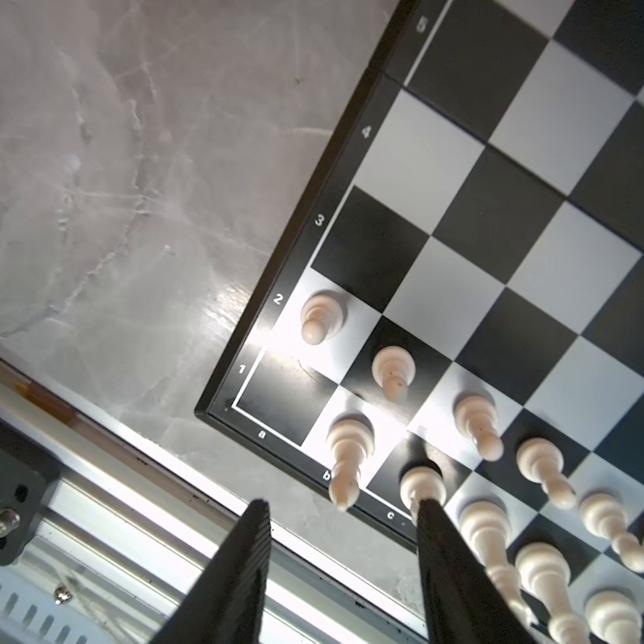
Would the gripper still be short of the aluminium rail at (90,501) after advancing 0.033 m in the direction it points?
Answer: yes
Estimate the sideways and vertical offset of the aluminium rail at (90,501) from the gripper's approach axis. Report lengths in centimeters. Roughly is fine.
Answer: 13 cm left; 8 cm down
